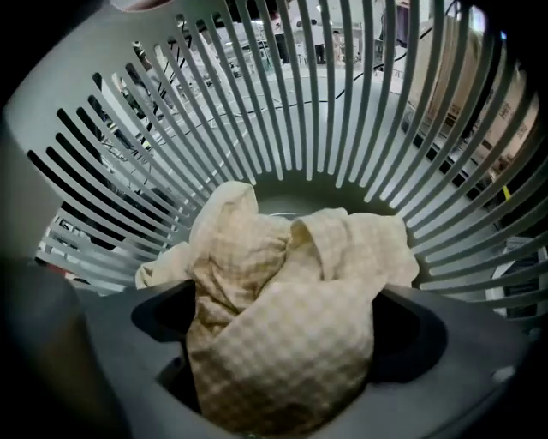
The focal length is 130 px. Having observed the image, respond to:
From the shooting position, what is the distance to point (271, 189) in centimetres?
19.9

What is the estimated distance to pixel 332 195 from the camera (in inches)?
6.82

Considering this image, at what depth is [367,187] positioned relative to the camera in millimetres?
132

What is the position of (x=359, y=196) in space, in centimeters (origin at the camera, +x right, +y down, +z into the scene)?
(10.8, -3.2, 14.7)

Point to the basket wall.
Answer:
[283,103]

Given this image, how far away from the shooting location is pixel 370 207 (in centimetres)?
14.1

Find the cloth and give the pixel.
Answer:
(283, 284)

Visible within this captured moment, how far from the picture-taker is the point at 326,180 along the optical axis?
0.17m

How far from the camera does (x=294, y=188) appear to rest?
19.1 cm

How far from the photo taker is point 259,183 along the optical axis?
0.637 feet

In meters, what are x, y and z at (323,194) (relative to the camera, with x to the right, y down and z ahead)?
(0.071, -0.040, 0.180)

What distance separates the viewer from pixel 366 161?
113 millimetres
